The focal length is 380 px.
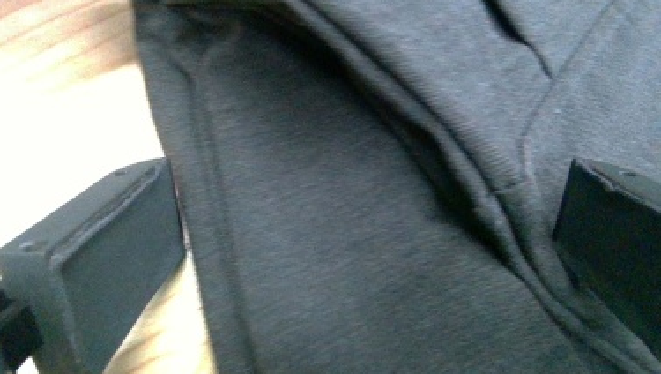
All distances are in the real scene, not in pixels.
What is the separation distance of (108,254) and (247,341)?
0.106ft

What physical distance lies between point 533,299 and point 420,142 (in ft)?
0.151

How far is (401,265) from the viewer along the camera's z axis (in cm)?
9.1

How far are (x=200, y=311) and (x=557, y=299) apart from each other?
0.081m

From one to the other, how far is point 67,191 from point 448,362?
0.326ft

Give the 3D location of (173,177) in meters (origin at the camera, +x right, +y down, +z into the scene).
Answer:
(-0.036, -0.002, 0.090)

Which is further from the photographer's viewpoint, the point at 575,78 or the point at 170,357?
the point at 575,78

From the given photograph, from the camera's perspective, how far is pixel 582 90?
12.0 cm

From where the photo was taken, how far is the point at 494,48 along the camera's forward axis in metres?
0.117

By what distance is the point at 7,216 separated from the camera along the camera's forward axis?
0.303 ft

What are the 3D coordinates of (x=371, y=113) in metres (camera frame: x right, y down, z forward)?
(0.011, -0.020, 0.102)

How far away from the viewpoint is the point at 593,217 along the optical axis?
0.259 ft

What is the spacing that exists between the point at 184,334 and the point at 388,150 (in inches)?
2.51

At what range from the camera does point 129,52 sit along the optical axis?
0.110 m

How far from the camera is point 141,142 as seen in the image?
10.2cm

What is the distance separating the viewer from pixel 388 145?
0.330 feet

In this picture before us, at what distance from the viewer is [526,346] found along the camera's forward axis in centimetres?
8.5

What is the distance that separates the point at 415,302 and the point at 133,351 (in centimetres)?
6.1

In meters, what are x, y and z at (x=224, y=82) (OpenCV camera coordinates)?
(-0.027, -0.027, 0.098)

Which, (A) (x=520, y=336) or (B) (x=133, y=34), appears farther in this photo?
(B) (x=133, y=34)

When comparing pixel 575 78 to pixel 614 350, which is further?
pixel 575 78
